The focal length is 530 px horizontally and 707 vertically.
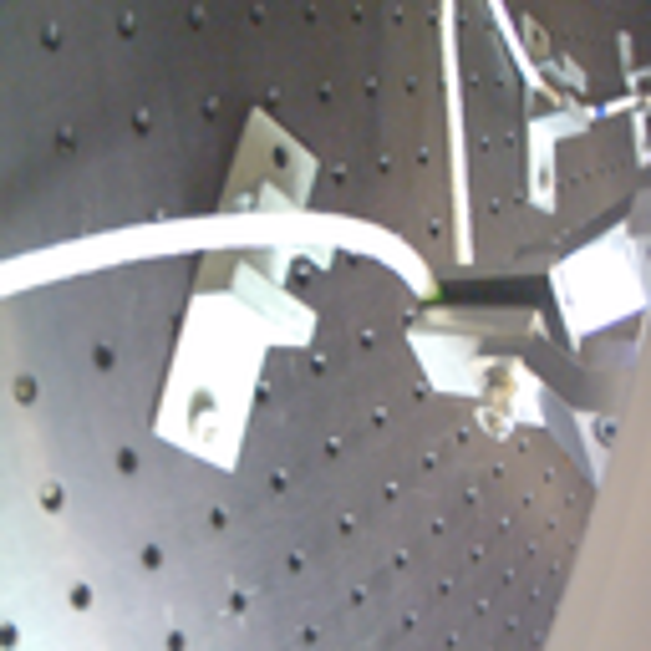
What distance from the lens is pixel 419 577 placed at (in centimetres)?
22.5

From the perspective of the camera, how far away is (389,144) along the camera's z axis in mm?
217

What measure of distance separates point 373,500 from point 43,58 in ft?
0.55

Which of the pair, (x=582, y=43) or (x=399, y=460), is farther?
(x=582, y=43)

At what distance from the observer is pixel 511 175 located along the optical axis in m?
0.27

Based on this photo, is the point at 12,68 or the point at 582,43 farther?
the point at 582,43

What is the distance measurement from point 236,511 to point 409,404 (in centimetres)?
8.4

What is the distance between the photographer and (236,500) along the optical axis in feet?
0.56

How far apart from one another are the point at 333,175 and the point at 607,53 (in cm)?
30.8

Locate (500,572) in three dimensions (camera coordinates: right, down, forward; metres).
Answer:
(0.096, 0.099, 0.263)

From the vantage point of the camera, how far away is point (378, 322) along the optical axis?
211mm

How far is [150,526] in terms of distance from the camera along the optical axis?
0.15m

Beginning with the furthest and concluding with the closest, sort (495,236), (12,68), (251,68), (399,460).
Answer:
(495,236), (399,460), (251,68), (12,68)

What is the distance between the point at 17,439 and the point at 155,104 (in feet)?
0.28

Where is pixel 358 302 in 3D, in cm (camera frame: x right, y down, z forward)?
(1.4, -0.6, 20.5)

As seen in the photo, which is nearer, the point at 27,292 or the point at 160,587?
the point at 27,292

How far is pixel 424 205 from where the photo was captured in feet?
0.75

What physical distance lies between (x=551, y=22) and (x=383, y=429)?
0.24 meters

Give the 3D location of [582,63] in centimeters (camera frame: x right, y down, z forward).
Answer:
(18.8, -14.1, 33.8)

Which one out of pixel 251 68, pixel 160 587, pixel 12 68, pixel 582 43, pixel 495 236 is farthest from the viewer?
pixel 582 43

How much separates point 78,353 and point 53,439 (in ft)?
0.07

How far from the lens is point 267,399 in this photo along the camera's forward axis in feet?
0.59

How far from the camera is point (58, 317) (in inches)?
5.47
